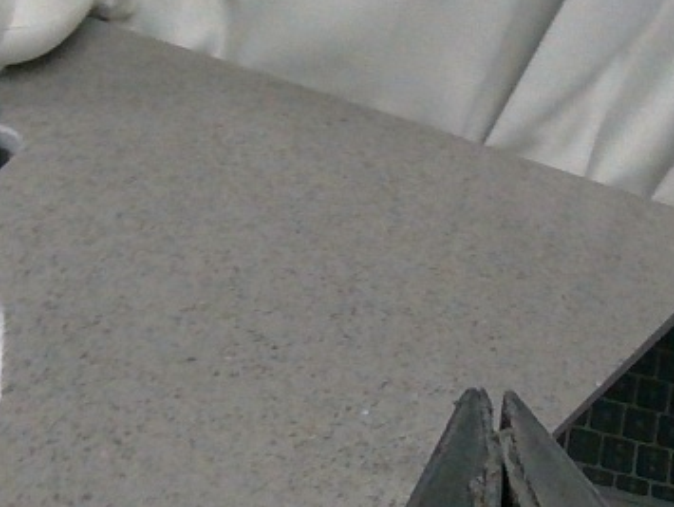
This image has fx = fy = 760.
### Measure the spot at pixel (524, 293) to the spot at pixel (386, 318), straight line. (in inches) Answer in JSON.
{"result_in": 4.4}

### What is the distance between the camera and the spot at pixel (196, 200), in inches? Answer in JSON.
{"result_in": 18.9}

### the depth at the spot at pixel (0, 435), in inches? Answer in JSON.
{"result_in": 12.7}

